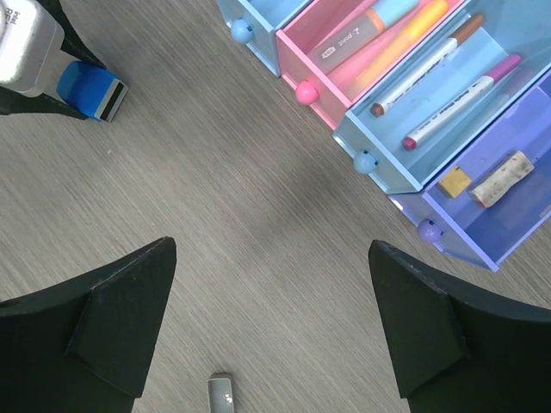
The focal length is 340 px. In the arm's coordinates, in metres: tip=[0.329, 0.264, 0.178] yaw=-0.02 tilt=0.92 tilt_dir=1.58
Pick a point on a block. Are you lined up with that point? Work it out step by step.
Block: pixel (456, 181)
Spot straight below the gripper: (279, 234)
Gap right in the image: about 0.151 m
Gap up in the image: about 0.047 m
Image right, in the arm's axes = (cos(yaw), sin(yaw)) = (cos(-0.02), sin(-0.02)) = (1.000, -0.020)
Image up, in the arm's axes = (-sin(yaw), cos(yaw)) = (0.020, 1.000)
Move = gap right * image right + gap up * image up = 0.151 * (1.000, -0.020) + 0.047 * (0.020, 1.000) = (0.152, 0.044) m
New position = tip + move = (0.329, 0.264) + (0.152, 0.044) = (0.481, 0.308) m
Length of the move = sqrt(0.152^2 + 0.044^2) = 0.158 m
Lined up (within 0.02 m)? 0.158 >= 0.02, so no
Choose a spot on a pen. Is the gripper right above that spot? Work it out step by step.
Pen: pixel (504, 68)
Spot straight below the gripper: (279, 234)
Gap right in the image: about 0.193 m
Gap up in the image: about 0.145 m
Image right, in the arm's axes = (cos(yaw), sin(yaw)) = (cos(-0.02), sin(-0.02)) = (1.000, -0.020)
Image up, in the arm's axes = (-sin(yaw), cos(yaw)) = (0.020, 1.000)
Move = gap right * image right + gap up * image up = 0.193 * (1.000, -0.020) + 0.145 * (0.020, 1.000) = (0.196, 0.141) m
New position = tip + move = (0.329, 0.264) + (0.196, 0.141) = (0.525, 0.405) m
Length of the move = sqrt(0.196^2 + 0.141^2) = 0.241 m
Lined up (within 0.02 m)? 0.241 >= 0.02, so no
